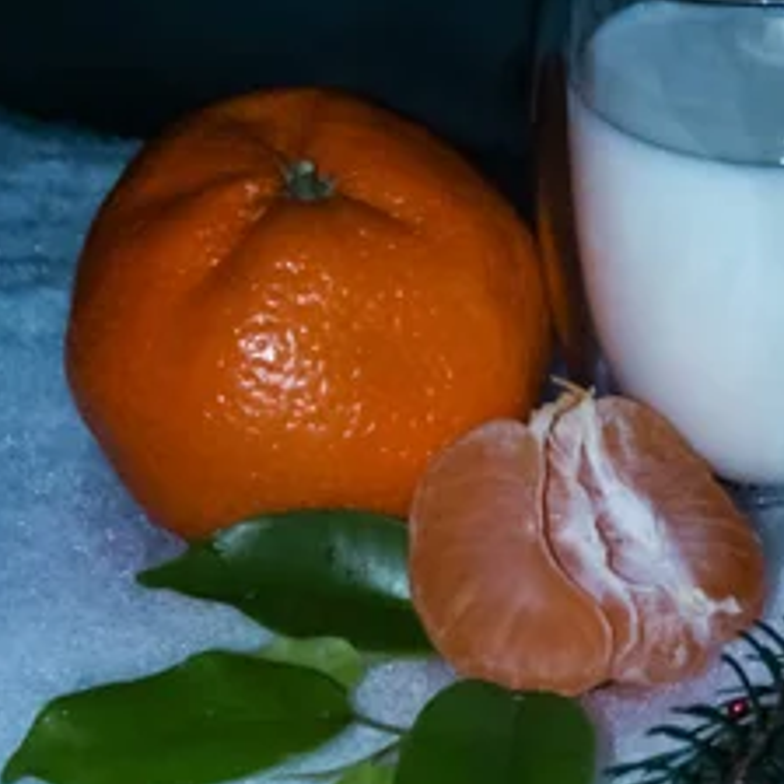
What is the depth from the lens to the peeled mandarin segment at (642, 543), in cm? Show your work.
Edge pixels: (566, 396), (694, 680)
True size across the view ≈ 6.8 cm
Apparent size = sqrt((694 - 566)^2 + (680 - 396)^2) = 312 px
Focal length ≈ 2760 px
Distance = focal length * true size / apparent size = 2760 * 6.8 / 312 = 60.2 cm
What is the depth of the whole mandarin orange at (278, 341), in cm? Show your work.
Edge pixels: (68, 314), (548, 314)
True size across the view ≈ 11.1 cm
Apparent size = 548 - 68 = 480 px
Distance = focal length * true size / apparent size = 2760 * 11.1 / 480 = 63.8 cm
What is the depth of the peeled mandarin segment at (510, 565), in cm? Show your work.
Edge pixels: (475, 430), (570, 697)
True size across the view ≈ 6.1 cm
Apparent size = sqrt((570 - 475)^2 + (697 - 430)^2) = 283 px
Distance = focal length * true size / apparent size = 2760 * 6.1 / 283 = 59.5 cm
